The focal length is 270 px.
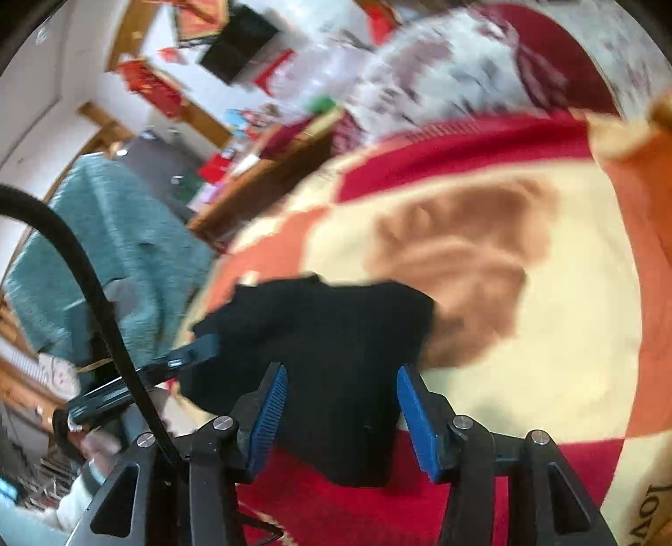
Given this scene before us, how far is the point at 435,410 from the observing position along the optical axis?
0.08 m

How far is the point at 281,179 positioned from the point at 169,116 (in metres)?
2.35

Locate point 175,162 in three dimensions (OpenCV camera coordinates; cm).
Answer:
(-175.4, -126.6, 244.8)

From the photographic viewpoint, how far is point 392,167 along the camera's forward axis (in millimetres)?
304

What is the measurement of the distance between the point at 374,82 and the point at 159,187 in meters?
2.68

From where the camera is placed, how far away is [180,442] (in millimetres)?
63

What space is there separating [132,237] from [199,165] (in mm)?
2796

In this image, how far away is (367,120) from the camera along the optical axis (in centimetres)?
43.1

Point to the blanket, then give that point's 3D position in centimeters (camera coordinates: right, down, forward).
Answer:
(533, 363), at (11.5, 4.9, 12.1)

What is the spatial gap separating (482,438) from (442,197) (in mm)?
205

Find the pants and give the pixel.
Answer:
(336, 349)

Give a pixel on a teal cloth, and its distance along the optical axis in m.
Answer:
[115, 235], 0.452 m

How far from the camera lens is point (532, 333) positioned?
5.14 inches

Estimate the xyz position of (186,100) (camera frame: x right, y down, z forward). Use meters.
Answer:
(-1.472, -1.772, 2.009)

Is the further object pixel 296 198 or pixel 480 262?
pixel 296 198

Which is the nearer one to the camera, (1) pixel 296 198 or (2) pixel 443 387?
(2) pixel 443 387

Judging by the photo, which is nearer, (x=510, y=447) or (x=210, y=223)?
(x=510, y=447)

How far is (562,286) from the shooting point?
0.428ft

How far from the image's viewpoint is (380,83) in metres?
0.40

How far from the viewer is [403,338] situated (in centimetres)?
15.3
